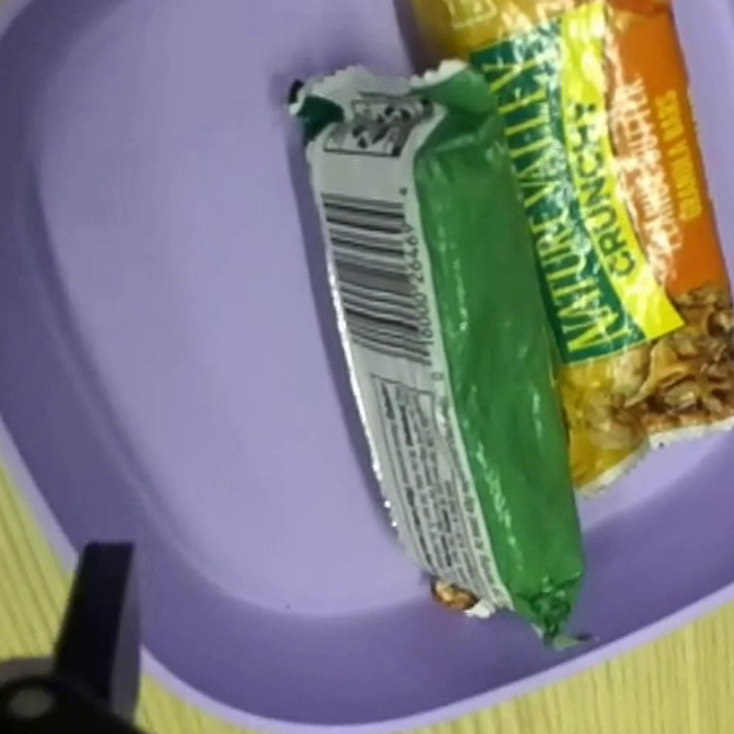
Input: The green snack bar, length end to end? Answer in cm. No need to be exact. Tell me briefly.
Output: Looks like 11 centimeters.
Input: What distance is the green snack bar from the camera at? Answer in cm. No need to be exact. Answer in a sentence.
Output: The camera is 21 centimeters from the green snack bar.
